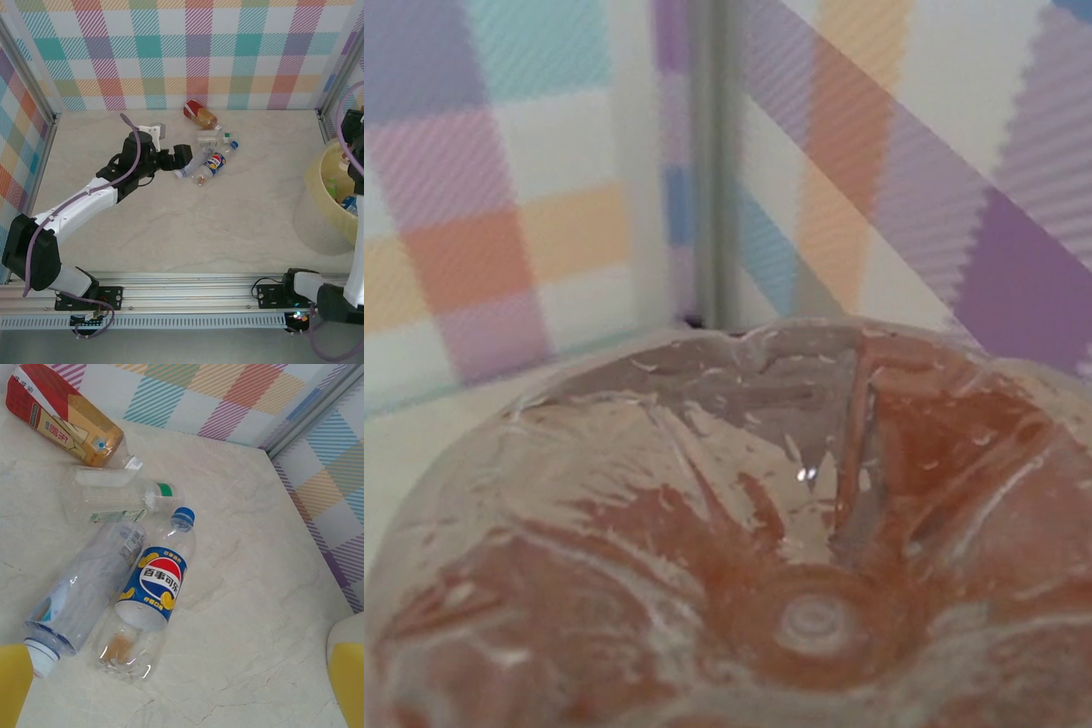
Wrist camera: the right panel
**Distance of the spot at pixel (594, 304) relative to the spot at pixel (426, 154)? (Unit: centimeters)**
21.2 cm

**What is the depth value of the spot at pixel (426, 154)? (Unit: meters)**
0.550 m

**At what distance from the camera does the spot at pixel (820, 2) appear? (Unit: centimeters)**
43.8 cm

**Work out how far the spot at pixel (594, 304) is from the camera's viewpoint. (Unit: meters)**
0.717 m

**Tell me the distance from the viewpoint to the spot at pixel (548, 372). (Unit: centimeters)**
72.1 cm

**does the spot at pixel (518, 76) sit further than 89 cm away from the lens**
No

